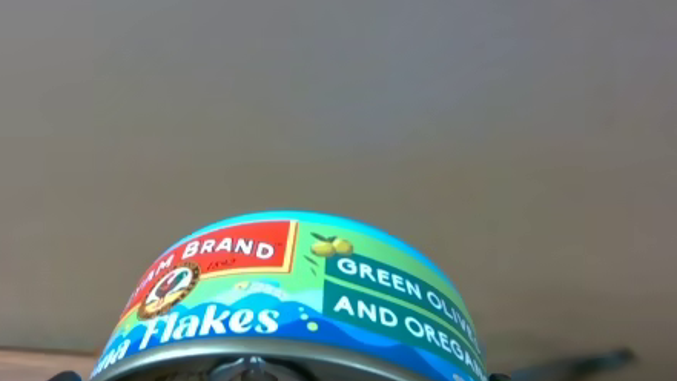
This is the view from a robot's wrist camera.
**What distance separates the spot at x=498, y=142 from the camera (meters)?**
about 0.229 meters

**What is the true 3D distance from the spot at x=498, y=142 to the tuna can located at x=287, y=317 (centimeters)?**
about 18.4 centimeters

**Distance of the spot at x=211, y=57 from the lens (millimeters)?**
about 226 millimeters

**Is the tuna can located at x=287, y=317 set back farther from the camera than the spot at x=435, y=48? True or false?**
false

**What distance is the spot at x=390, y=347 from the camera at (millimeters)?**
about 68 millimeters

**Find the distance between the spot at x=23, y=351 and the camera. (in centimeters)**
about 37.2 centimeters

